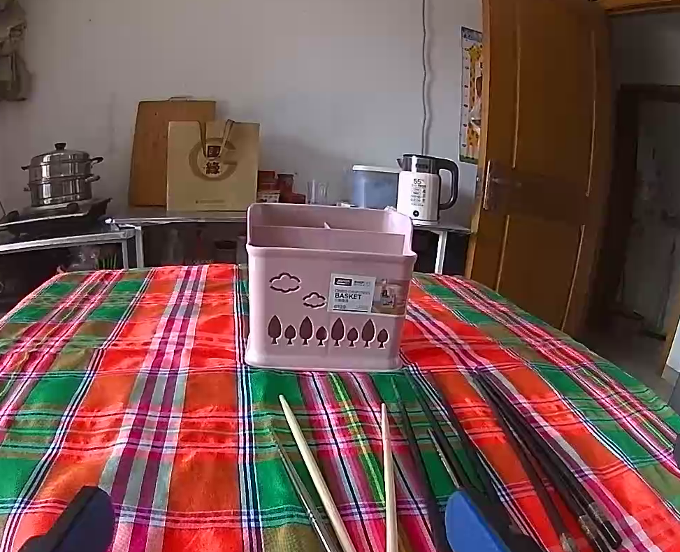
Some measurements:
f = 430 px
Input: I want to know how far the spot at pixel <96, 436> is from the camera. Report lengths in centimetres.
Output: 24.4 cm
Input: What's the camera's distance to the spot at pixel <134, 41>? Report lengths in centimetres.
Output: 143.1 cm
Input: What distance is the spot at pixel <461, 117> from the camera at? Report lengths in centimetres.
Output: 186.0 cm
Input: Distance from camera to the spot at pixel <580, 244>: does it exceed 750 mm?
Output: Yes
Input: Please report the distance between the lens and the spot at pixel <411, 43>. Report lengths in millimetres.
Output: 1712 mm
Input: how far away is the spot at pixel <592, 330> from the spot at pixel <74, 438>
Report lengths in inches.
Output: 137.5 in
